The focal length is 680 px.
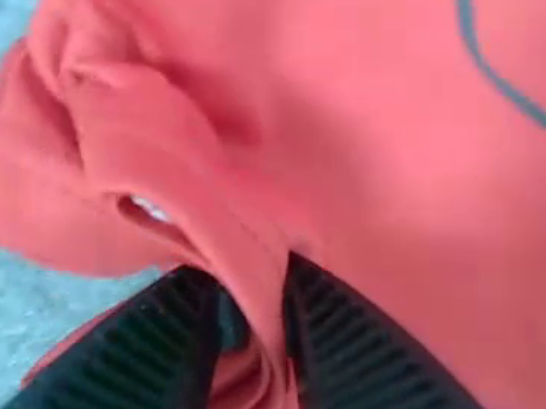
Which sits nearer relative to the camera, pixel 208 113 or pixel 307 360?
pixel 307 360

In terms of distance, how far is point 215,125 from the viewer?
0.447 ft

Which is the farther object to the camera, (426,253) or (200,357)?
(426,253)

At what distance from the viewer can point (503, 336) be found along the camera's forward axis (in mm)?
146

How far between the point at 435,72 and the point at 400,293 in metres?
0.047

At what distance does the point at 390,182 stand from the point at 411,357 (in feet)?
0.150

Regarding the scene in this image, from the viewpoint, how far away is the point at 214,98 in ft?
0.439

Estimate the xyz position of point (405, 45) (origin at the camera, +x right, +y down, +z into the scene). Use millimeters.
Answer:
(25, -30, 128)

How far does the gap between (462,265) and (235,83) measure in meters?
0.061

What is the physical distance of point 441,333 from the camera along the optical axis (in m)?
0.146

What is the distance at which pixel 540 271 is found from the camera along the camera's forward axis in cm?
14.2

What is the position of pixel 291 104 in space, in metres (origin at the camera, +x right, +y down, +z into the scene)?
(0.004, -0.020, 0.134)

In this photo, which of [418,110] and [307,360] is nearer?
[307,360]

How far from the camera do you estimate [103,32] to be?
0.126 m

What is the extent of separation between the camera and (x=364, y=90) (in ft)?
0.430

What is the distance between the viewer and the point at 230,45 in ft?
0.423

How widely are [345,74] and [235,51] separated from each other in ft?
0.071

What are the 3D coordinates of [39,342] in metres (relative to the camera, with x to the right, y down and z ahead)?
(-0.055, 0.032, 0.166)

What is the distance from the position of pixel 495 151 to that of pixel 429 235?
2.2 centimetres

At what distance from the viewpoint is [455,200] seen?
0.138 meters
